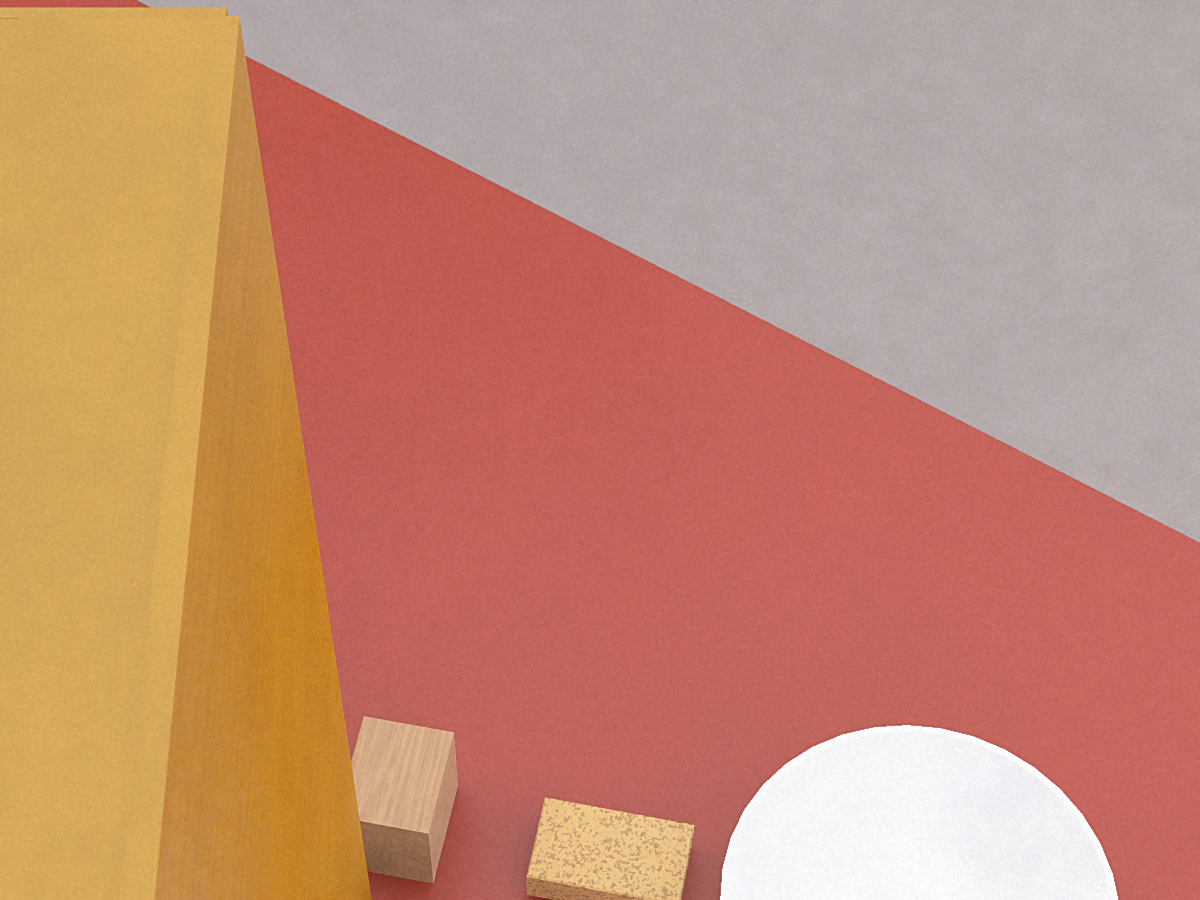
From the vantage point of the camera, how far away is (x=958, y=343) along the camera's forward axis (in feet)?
6.934

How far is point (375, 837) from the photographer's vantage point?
1061 mm

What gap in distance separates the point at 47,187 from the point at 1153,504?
5.112ft

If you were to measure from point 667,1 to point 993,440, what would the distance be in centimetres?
119.9

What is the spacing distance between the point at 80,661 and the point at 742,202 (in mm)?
1727

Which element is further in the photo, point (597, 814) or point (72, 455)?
point (597, 814)

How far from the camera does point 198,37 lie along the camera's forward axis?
615mm

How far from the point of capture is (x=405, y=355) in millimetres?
1257

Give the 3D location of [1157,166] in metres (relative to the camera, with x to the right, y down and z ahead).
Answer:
(0.514, -0.262, 2.233)

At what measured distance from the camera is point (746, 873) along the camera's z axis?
105.4cm

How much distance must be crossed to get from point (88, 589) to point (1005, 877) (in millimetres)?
651

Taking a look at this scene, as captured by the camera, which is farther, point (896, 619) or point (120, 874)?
point (896, 619)

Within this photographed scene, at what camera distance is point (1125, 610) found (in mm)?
1176

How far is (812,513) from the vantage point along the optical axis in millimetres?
1205

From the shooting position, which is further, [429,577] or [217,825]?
[429,577]

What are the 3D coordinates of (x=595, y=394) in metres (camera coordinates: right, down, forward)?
(-0.002, -0.029, 1.244)

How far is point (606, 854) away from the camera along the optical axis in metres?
1.076
